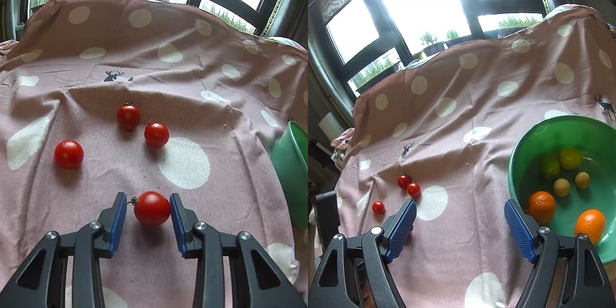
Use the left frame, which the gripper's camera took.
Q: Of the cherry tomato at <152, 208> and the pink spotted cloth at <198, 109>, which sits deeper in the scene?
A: The pink spotted cloth
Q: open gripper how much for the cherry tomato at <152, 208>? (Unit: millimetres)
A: ~28 mm
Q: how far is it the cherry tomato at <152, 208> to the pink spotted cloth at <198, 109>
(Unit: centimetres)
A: ~15.4 cm
